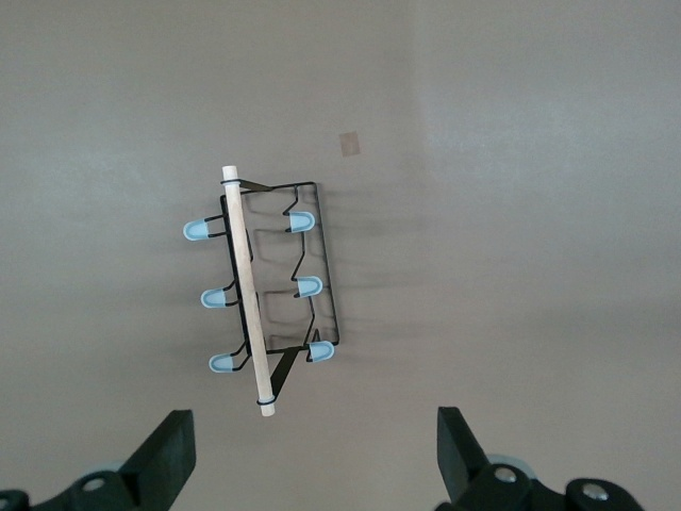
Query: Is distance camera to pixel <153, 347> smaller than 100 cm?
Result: Yep.
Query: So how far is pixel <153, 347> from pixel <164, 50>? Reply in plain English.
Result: The distance is about 41 cm.
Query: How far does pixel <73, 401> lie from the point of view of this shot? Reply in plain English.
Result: Its depth is about 61 cm.
